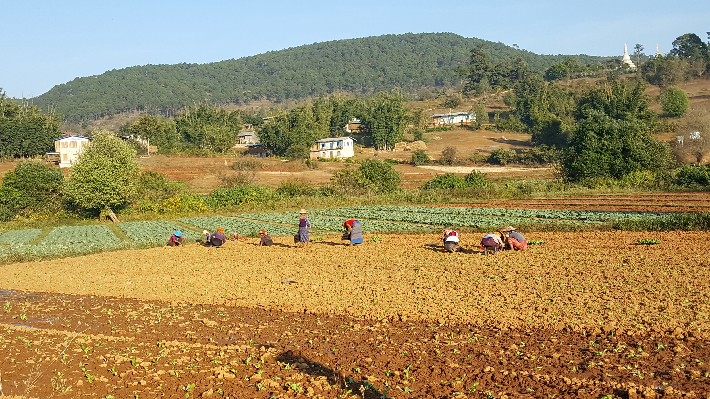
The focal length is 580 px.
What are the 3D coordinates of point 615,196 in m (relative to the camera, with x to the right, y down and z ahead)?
(17.02, -0.19, 37.59)

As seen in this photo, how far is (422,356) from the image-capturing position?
360 inches

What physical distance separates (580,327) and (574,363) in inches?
74.0

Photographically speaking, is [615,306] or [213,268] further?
[213,268]

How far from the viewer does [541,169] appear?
74688 mm

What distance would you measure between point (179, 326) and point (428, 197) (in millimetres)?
31718

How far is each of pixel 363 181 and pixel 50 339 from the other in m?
36.7

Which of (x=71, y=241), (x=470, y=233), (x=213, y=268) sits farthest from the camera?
(x=71, y=241)

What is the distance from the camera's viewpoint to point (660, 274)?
540 inches

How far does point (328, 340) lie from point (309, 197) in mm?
35628

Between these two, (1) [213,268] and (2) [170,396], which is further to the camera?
(1) [213,268]

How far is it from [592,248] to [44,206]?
42534 mm

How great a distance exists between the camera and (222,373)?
871 centimetres

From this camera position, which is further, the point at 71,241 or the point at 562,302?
the point at 71,241

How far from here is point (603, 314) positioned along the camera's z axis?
10.8m

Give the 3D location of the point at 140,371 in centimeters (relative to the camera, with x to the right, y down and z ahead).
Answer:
(-336, 270, 904)

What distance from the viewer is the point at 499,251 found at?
742 inches

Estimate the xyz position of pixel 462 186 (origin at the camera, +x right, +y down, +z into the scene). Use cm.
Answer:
(876, -109, 4684)

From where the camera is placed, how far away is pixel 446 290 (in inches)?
533

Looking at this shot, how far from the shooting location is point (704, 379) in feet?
25.0

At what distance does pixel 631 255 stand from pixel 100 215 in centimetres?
3856

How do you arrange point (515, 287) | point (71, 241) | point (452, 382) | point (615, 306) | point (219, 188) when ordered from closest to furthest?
point (452, 382)
point (615, 306)
point (515, 287)
point (71, 241)
point (219, 188)

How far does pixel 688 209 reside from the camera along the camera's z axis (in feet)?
94.2
